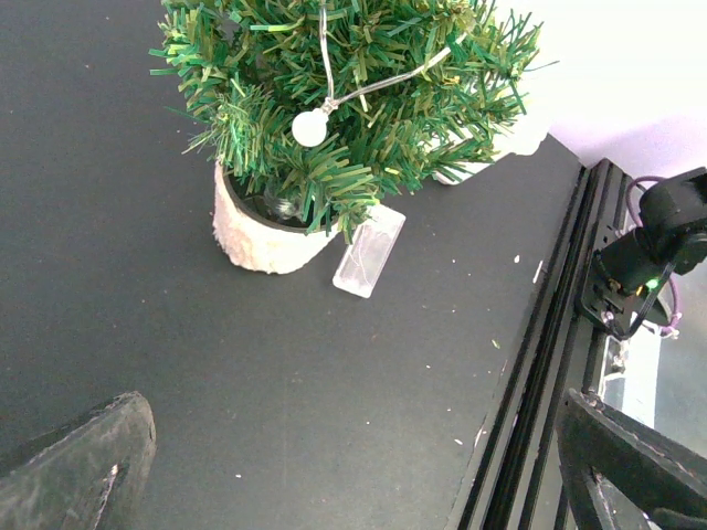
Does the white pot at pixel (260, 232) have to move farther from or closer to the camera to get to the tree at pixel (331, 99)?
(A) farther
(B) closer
B
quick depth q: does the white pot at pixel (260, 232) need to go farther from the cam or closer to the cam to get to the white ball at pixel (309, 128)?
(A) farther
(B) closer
B
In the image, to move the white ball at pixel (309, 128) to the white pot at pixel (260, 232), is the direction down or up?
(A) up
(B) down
B
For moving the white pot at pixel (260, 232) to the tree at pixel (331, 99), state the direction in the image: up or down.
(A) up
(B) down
A
